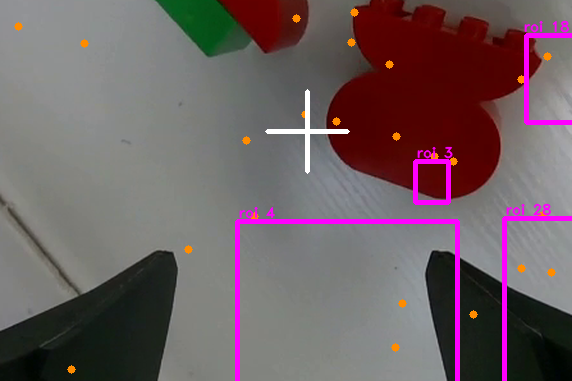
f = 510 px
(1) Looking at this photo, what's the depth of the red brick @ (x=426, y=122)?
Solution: About 6.9 inches.
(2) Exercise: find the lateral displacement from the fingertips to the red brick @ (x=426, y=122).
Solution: 1.7 inches to the right.
